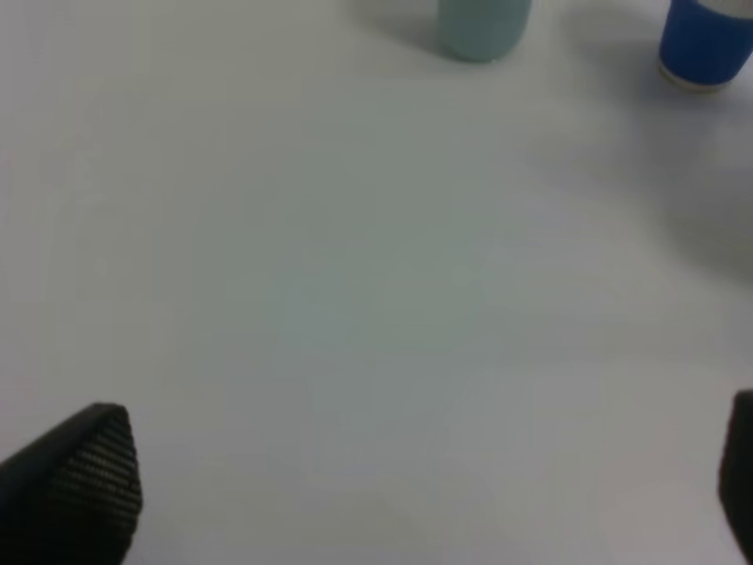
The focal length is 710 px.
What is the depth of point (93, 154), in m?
0.42
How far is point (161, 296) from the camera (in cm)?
35.4
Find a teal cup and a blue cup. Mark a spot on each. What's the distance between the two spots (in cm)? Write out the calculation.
Teal cup: at (482, 27), depth ≈ 43.9 cm
Blue cup: at (706, 46), depth ≈ 41.3 cm
Difference in the image plane ≈ 12.5 cm
Depth difference = 43.9 - 41.3 = 2.6 cm
Distance = √(difference in the image plane² + depth difference²) = √(12.5² + 2.6²) = 12.8 cm
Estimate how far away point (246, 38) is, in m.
0.49
